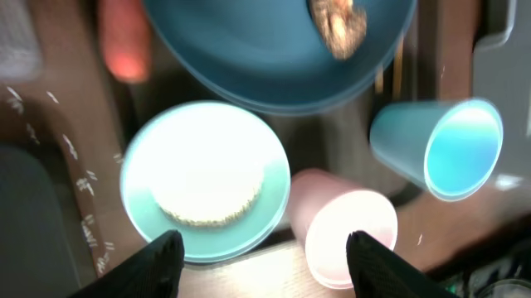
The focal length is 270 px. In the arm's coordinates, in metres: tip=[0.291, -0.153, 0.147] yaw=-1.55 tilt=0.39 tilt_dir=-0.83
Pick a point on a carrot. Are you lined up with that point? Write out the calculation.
Carrot: at (124, 25)
Where the gripper would land: (216, 157)
Gap right in the image ≈ -0.059 m
Gap up in the image ≈ 0.095 m
Image right, in the arm's axes = (cos(yaw), sin(yaw)) = (cos(-1.55), sin(-1.55)) = (0.021, -1.000)
Image up, in the arm's axes = (-sin(yaw), cos(yaw)) = (1.000, 0.021)
Move = gap right · image right + gap up · image up = -0.059 · (0.021, -1.000) + 0.095 · (1.000, 0.021) = (0.094, 0.061) m
Goal = tip + move = (0.291, -0.153) + (0.094, 0.061) = (0.385, -0.092) m
Length of the move = √(0.094² + 0.061²) = 0.112 m
Lined up (within 0.02 m)? 0.112 ≥ 0.02, so no
